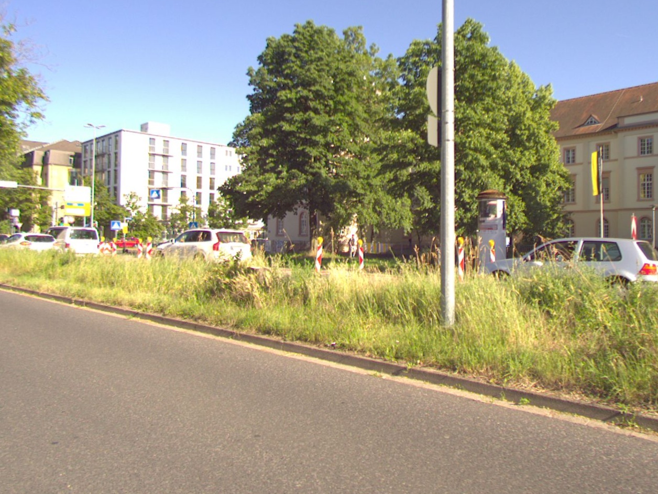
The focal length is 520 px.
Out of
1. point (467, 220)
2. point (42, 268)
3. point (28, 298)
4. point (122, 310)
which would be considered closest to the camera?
point (122, 310)

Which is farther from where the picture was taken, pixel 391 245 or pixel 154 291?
pixel 391 245

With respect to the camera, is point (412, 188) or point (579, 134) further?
point (579, 134)

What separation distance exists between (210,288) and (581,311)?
6.15m

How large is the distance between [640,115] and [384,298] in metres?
52.7

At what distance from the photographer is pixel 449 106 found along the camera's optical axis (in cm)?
591

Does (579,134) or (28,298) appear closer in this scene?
(28,298)

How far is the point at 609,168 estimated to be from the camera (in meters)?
51.5

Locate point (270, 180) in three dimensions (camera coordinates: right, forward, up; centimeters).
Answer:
(-382, 3492, 429)

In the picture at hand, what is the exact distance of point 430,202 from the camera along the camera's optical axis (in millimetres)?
46465

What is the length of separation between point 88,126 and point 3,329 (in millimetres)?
59130

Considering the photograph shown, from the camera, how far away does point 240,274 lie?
8621 millimetres

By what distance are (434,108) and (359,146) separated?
38.4 metres

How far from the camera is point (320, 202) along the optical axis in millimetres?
34240

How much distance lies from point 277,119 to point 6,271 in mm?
23030

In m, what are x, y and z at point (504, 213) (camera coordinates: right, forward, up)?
(8.89, 25.78, 1.64)

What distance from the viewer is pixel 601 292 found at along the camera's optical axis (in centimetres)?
578

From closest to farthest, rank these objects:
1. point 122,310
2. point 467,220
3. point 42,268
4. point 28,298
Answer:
1. point 122,310
2. point 28,298
3. point 42,268
4. point 467,220

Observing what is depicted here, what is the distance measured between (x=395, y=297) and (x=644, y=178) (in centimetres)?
5168

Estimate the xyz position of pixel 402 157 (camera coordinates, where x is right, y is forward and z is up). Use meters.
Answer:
(3.74, 25.91, 4.38)

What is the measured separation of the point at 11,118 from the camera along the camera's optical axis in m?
25.1

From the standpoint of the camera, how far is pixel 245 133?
3713cm

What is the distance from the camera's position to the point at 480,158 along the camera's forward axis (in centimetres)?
2432
